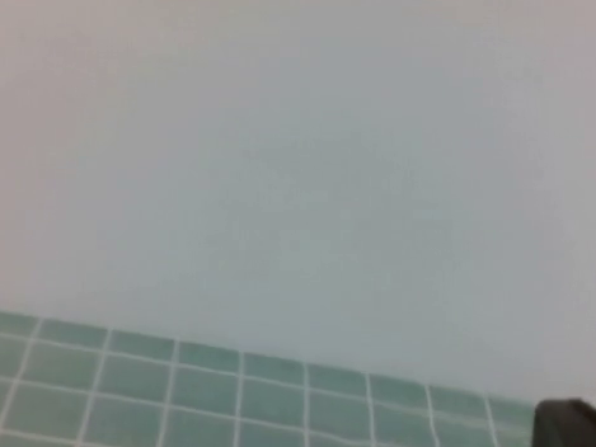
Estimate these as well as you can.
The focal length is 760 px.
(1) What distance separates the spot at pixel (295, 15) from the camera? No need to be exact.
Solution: 47 centimetres
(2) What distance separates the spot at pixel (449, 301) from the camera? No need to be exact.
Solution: 59 centimetres
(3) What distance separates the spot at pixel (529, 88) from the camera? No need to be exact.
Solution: 50 centimetres
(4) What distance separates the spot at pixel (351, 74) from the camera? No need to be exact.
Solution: 49 centimetres
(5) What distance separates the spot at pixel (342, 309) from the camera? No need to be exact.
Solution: 59 centimetres
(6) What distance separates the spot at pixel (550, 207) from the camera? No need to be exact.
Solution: 55 centimetres
